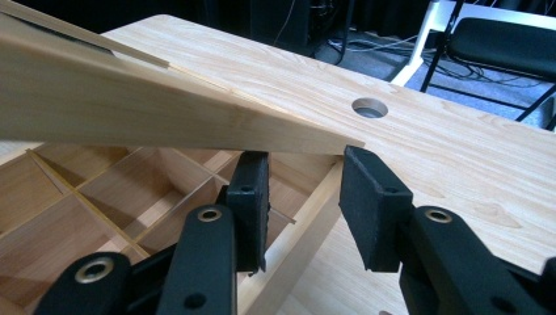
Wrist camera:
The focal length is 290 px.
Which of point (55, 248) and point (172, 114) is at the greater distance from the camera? As for point (55, 248) and point (172, 114), the farther away is point (55, 248).
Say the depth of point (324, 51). From the viewpoint of this photo, point (324, 51) is 1.929 meters away.
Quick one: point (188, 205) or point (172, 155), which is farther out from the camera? Seen from the camera, of point (172, 155) and point (188, 205) the further one is point (172, 155).
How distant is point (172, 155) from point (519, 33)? Point (519, 33) and point (172, 155) are 1.323 meters apart.
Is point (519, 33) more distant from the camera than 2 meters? No.
